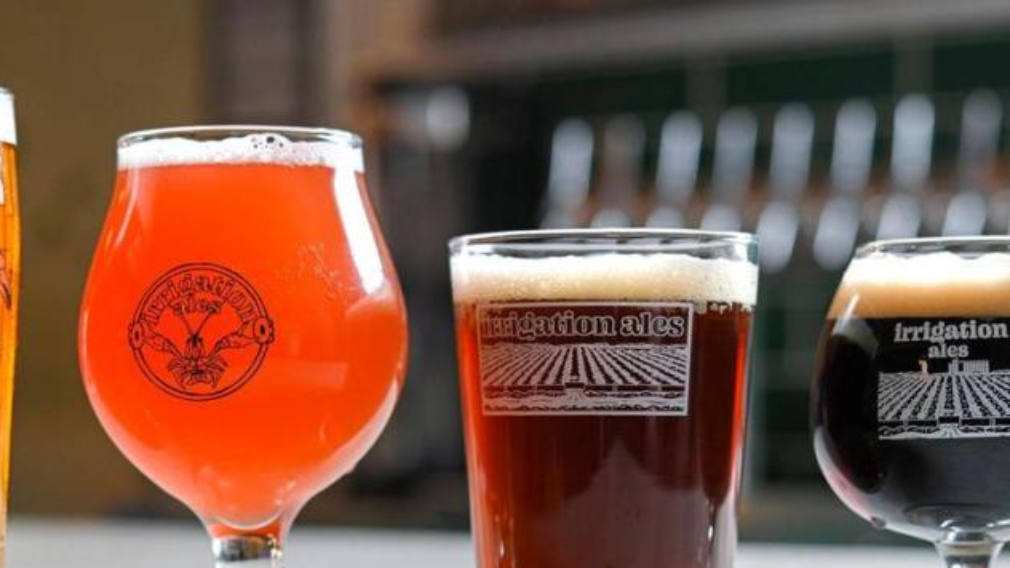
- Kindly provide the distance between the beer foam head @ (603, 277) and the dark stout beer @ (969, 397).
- Close to 111 mm.
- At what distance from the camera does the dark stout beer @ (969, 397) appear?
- Estimated at 919 mm.
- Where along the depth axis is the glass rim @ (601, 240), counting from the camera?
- It's 911 mm away.
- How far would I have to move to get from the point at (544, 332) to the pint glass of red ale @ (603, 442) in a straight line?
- About 35 mm, straight-line.
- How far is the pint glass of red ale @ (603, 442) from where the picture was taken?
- Somewhere near 912 mm.
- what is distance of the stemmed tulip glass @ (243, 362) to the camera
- It's about 930 mm away.
